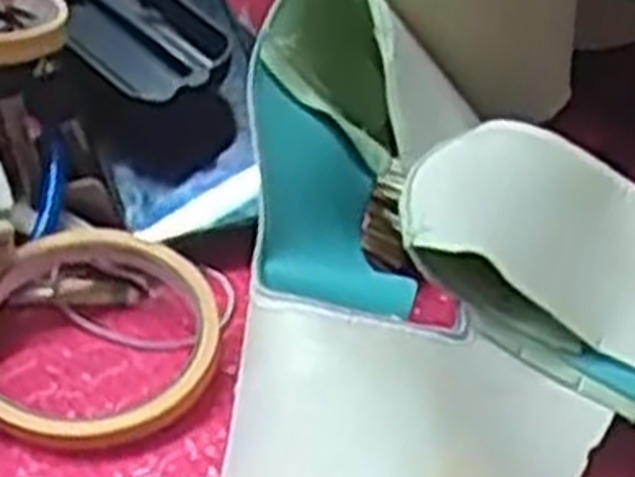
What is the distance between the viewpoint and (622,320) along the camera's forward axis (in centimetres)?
42.5

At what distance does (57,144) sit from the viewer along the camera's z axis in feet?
1.766

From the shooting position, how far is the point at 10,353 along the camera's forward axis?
48.3cm

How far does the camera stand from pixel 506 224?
16.84 inches

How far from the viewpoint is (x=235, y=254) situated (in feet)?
1.695

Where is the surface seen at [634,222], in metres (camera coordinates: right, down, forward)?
(0.112, -0.006, 0.452)

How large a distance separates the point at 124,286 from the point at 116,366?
0.038 metres

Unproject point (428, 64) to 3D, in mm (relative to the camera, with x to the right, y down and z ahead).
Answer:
(42, -66, 495)

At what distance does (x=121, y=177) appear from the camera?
1.776ft

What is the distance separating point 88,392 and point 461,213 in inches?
5.85

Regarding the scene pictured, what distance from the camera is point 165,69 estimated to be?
575 millimetres

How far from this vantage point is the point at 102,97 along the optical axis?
1.803 ft

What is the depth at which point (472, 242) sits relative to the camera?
42.4 centimetres

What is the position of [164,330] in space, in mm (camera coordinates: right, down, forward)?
(-57, 35, 490)
